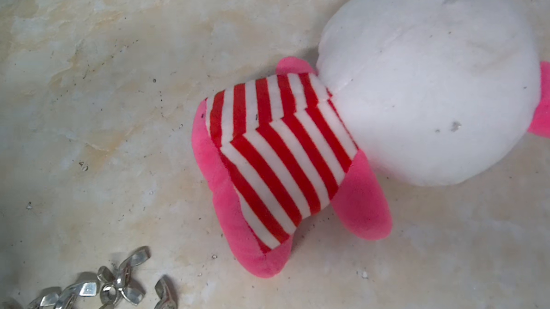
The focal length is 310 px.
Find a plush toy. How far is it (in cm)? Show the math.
Pixel: (430, 87)
Endpoints: (213, 195), (523, 17)
Apparent size = sqrt((523 - 213)**2 + (195 - 17)**2) = 357 px
Actual size ~ 16.5 cm
Distance = focal length * actual size / apparent size = 310 * 16.5 / 357 = 14.3 cm
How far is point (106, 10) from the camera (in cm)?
29.9
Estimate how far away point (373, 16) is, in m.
0.16
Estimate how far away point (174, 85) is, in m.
0.26
